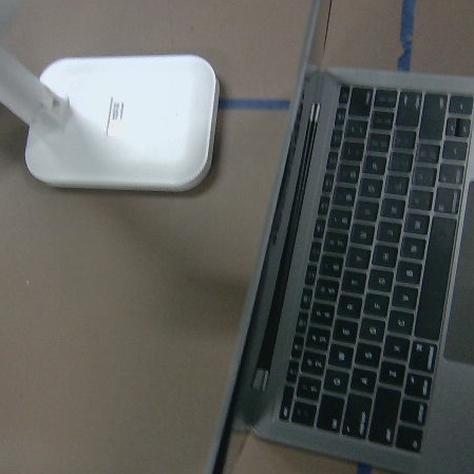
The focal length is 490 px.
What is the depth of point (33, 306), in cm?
43.4
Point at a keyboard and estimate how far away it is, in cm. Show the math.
Pixel: (364, 346)
Edge pixels: (349, 436), (410, 90)
Span in the image = sqrt((410 - 349)**2 + (436 - 90)**2) = 351 px
Real span ~ 27.2 cm
Distance = focal length * real span / span in the image = 490 * 27.2 / 351 = 38.0 cm
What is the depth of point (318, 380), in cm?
37.0
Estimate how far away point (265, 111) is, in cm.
41.8
